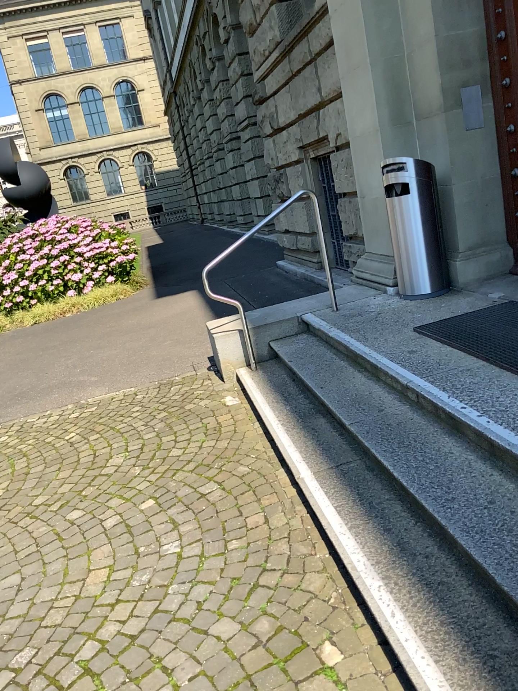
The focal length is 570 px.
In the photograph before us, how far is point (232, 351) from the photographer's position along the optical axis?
4.73m

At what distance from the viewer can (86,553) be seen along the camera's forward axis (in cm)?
273

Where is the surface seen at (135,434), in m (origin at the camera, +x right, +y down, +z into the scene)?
(-0.86, 0.68, 4.03)

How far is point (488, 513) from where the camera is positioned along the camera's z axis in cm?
196

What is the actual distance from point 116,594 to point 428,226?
343 cm

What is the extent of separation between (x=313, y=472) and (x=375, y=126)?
304cm

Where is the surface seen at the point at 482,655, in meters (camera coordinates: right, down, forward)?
(0.63, 0.89, 1.61)

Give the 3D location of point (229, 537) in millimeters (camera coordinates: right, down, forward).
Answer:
(-130, 909, 2619)

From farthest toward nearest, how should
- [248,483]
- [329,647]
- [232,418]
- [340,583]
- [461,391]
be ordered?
1. [232,418]
2. [248,483]
3. [461,391]
4. [340,583]
5. [329,647]

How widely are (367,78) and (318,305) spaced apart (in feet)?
6.05

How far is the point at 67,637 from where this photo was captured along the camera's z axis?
86.4 inches

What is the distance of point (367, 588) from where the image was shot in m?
2.00

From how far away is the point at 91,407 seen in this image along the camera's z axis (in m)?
4.78

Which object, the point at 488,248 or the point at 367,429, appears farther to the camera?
the point at 488,248

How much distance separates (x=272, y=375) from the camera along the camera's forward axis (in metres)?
4.24

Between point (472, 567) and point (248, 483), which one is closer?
point (472, 567)

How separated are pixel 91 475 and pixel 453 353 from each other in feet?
7.35

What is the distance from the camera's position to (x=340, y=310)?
4.54 m

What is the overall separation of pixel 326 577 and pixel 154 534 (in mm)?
960

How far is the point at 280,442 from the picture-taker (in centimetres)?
329

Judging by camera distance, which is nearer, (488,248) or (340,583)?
(340,583)

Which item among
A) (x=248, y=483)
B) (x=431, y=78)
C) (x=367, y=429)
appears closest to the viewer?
(x=367, y=429)

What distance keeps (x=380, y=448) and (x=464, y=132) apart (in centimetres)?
268
